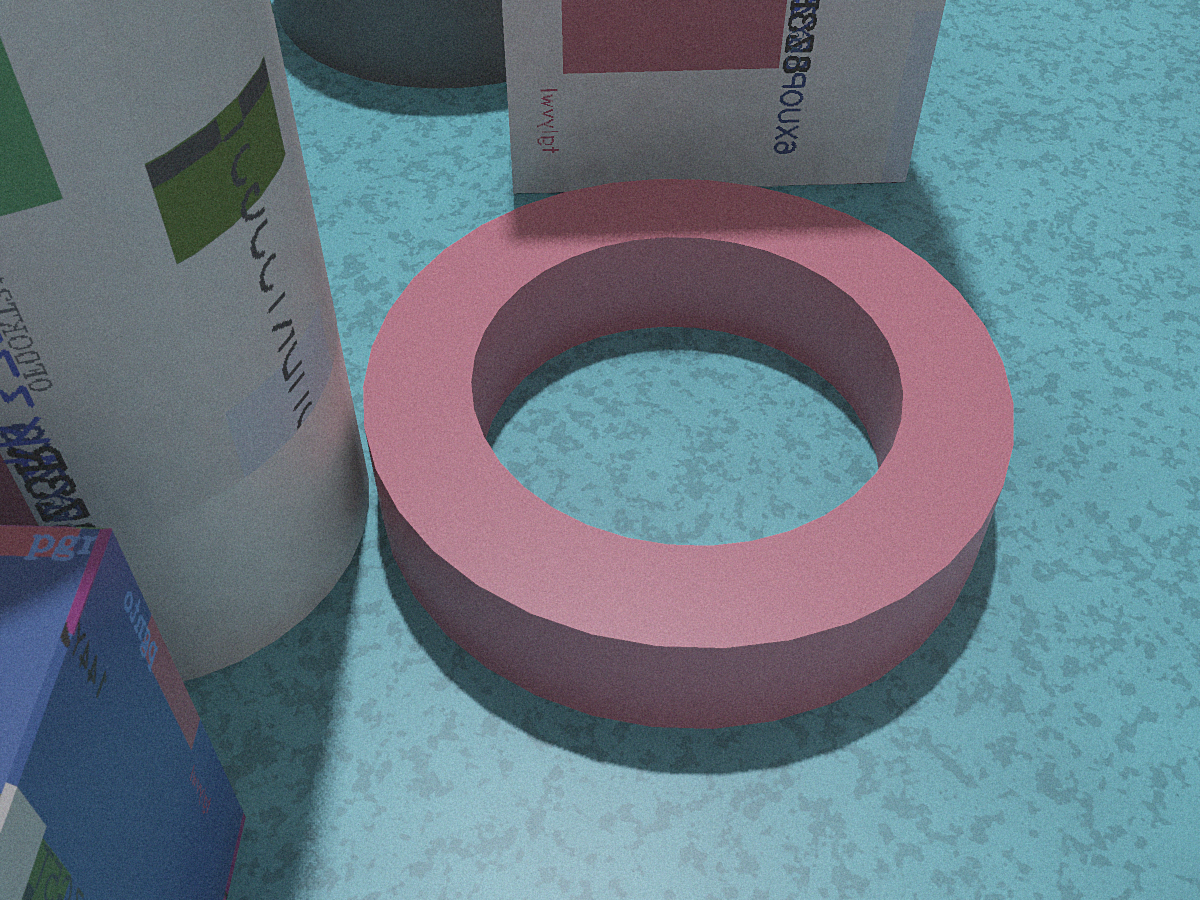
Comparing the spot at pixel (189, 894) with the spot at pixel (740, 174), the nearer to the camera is the spot at pixel (189, 894).
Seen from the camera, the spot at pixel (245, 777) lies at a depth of 20.0 cm.
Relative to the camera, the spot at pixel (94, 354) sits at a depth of 15.8 cm.
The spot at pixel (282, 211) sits 17.4 cm from the camera.
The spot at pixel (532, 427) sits 24.9 cm from the camera.
